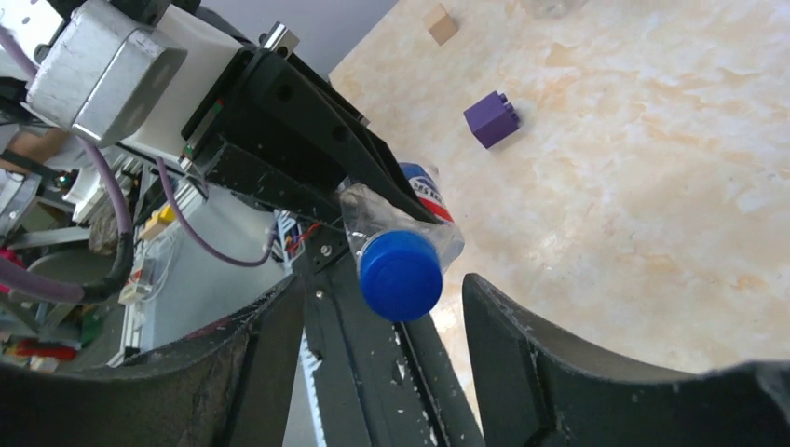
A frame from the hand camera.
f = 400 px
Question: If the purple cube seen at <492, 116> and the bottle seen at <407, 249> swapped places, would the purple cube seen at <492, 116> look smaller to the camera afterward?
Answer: no

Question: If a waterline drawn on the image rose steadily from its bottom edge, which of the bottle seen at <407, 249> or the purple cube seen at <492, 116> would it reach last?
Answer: the purple cube

